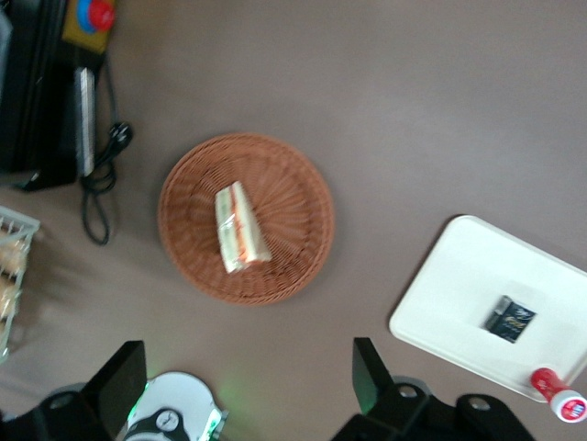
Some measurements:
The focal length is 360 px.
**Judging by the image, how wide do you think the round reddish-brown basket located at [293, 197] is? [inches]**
11.6 inches

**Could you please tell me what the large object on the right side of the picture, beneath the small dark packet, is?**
It is a white rectangular tray with rounded corners.

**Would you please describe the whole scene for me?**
A plain greyish-brown surface is seen from above, with a wrapped sandwich in a round woven basket near the middle and a white tray on the right holding a small dark packet, with a red and white tube at its edge. On the left are a black device with a red and blue button on a yellow panel, a coiled black cable, and a white wire basket holding wrapped items. Dark gripper fingers and a round white device with green lights appear along the bottom.

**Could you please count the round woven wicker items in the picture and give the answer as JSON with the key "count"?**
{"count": 1}

